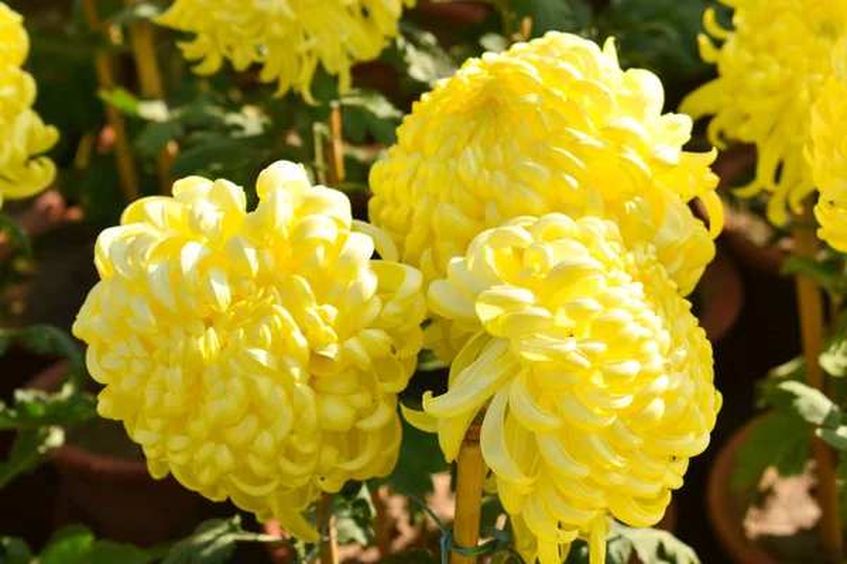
depth to the yellow pompon flower at (254, 341) - 0.64 m.
nearer item, the terracotta pot at (117, 491) vs the wooden stake at (335, 148) - The wooden stake.
nearest pick (the spot at (278, 447), the spot at (748, 246)) - The spot at (278, 447).
dist the wooden stake at (335, 148) to the terracotta pot at (117, 491) - 0.29 m.
the spot at (554, 361) camera distance - 0.61 m.
